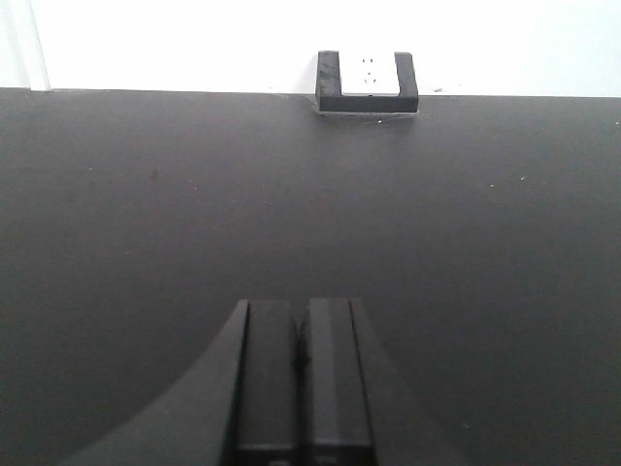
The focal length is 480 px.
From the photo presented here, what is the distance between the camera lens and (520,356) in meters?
0.31

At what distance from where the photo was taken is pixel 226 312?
0.34m

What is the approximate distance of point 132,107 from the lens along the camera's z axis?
27.73 inches

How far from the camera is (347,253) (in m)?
0.40

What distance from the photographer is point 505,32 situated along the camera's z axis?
0.74 meters

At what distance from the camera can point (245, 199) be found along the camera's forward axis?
1.577ft

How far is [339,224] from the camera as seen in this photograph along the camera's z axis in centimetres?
44.2

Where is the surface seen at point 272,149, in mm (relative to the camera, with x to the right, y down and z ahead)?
(-35, -76, 589)

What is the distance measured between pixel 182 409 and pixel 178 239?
0.35 metres

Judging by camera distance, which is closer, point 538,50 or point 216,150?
point 216,150

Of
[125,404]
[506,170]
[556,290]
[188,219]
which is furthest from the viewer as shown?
[506,170]

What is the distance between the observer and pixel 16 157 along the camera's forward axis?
1.809 feet

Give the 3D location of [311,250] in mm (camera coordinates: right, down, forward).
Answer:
(10, 33, 406)

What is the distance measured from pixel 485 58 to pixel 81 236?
650 millimetres

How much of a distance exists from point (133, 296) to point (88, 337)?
4.4 centimetres

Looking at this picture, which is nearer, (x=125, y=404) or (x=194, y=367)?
(x=194, y=367)

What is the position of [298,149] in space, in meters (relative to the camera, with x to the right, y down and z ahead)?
(-0.003, -0.077, 0.590)

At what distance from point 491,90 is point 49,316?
722 millimetres

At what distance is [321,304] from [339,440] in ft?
0.13

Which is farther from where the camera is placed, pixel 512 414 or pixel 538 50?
pixel 538 50

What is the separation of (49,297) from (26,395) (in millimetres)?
88

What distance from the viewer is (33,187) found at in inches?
19.33

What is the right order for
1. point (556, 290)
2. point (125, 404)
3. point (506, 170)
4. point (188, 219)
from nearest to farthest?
1. point (125, 404)
2. point (556, 290)
3. point (188, 219)
4. point (506, 170)
